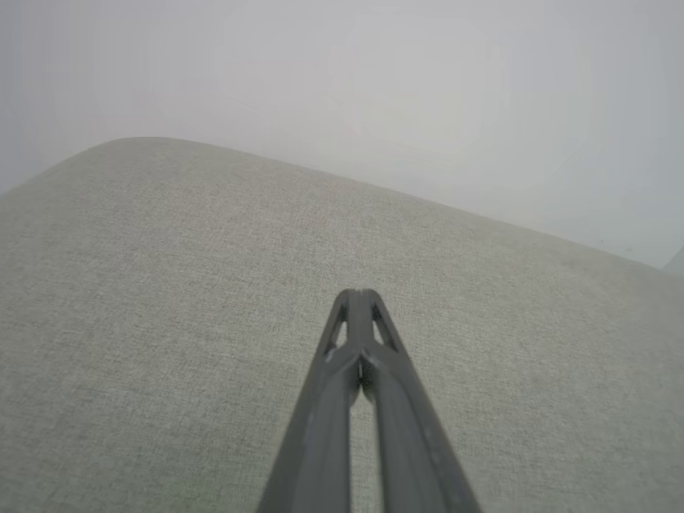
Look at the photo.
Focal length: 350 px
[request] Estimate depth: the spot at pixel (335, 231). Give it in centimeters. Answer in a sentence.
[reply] The spot at pixel (335, 231) sits 33.6cm from the camera.
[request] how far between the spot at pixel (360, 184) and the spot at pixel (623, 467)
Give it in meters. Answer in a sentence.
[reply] As the crow flies, the spot at pixel (360, 184) to the spot at pixel (623, 467) is 0.370m.
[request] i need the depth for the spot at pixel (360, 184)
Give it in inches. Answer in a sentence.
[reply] Seen from the camera, the spot at pixel (360, 184) lies at a depth of 18.0in.
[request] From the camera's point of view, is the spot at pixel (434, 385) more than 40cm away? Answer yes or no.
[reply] No.
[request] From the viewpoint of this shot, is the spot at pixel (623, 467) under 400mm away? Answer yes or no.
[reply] Yes.
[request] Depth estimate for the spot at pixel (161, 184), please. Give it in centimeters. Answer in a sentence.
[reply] The estimated depth of the spot at pixel (161, 184) from the camera is 35.7cm.
